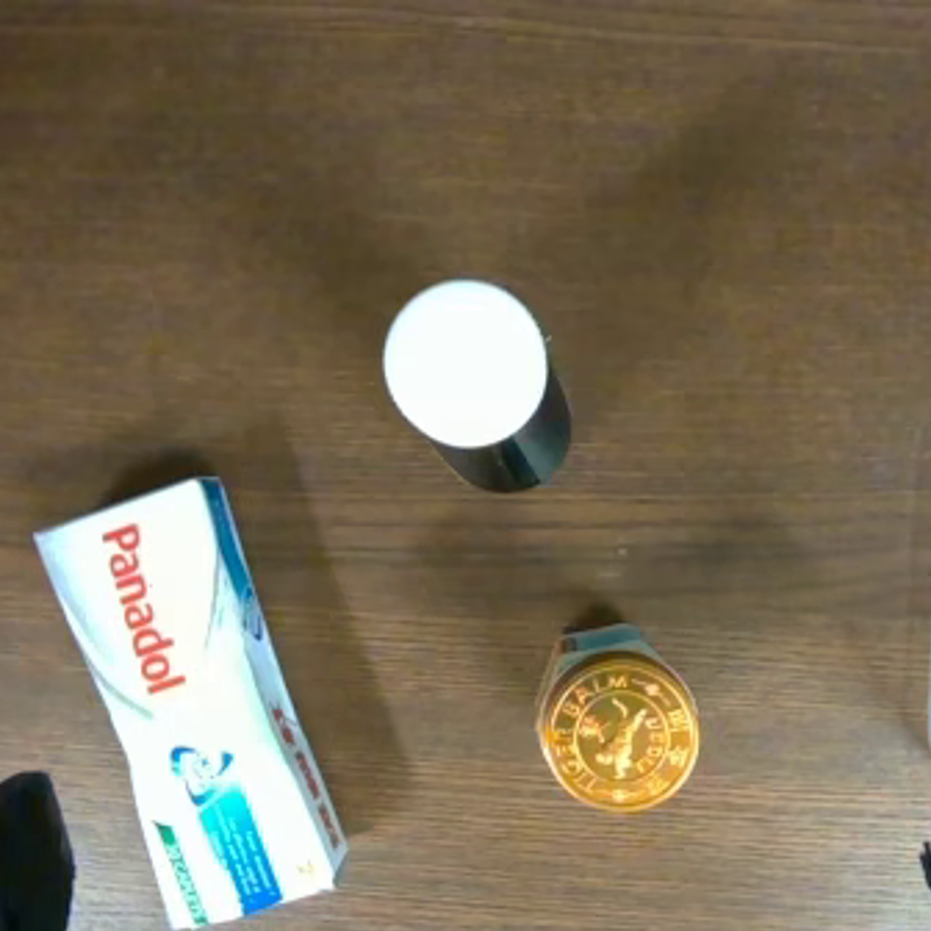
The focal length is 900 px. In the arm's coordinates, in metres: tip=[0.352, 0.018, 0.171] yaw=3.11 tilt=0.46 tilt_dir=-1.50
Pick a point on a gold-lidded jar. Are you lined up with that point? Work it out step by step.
Gold-lidded jar: at (613, 705)
Spot straight below the gripper: (534, 612)
Gap right in the picture ≈ 0.021 m
Gap up in the picture ≈ -0.017 m
Picture right, in the arm's axes = (cos(yaw), sin(yaw)) = (cos(3.11), sin(3.11)) = (-1.000, 0.032)
Picture up, in the arm's axes = (-sin(yaw), cos(yaw)) = (-0.032, -1.000)
Move = gap right × picture right + gap up × picture up = 0.021 × (-1.000, 0.032) + (-0.017) × (-0.032, -1.000) = (-0.020, 0.018) m
New position = tip + move = (0.352, 0.018) + (-0.020, 0.018) = (0.332, 0.036) m
Distance to move = √((-0.020)² + 0.018²) = 0.027 m
Lined up (within 0.02 m)? 0.027 ≥ 0.02, so no
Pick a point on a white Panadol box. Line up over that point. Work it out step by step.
White Panadol box: at (148, 569)
Spot straight below the gripper: (534, 612)
Gap right in the picture ≈ -0.106 m
Gap up in the picture ≈ 0.014 m
Picture right, in the arm's axes = (cos(yaw), sin(yaw)) = (cos(3.11), sin(3.11)) = (-1.000, 0.032)
Picture up, in the arm's axes = (-sin(yaw), cos(yaw)) = (-0.032, -1.000)
Move = gap right × picture right + gap up × picture up = -0.106 × (-1.000, 0.032) + 0.014 × (-0.032, -1.000) = (0.106, -0.017) m
New position = tip + move = (0.352, 0.018) + (0.106, -0.017) = (0.458, 0.001) m
Distance to move = √(0.106² + (-0.017)²) = 0.107 m
Lined up to begin with (within 0.02 m)? 0.107 ≥ 0.02, so no
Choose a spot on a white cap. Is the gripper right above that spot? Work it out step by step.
White cap: at (466, 361)
Spot straight below the gripper: (534, 612)
Gap right in the picture ≈ -0.011 m
Gap up in the picture ≈ 0.059 m
Picture right, in the arm's axes = (cos(yaw), sin(yaw)) = (cos(3.11), sin(3.11)) = (-1.000, 0.032)
Picture up, in the arm's axes = (-sin(yaw), cos(yaw)) = (-0.032, -1.000)
Move = gap right × picture right + gap up × picture up = -0.011 × (-1.000, 0.032) + 0.059 × (-0.032, -1.000) = (0.009, -0.059) m
New position = tip + move = (0.352, 0.018) + (0.009, -0.059) = (0.361, -0.041) m
Distance to move = √(0.009² + (-0.059)²) = 0.060 m
Lined up (within 0.02 m)? 0.060 ≥ 0.02, so no
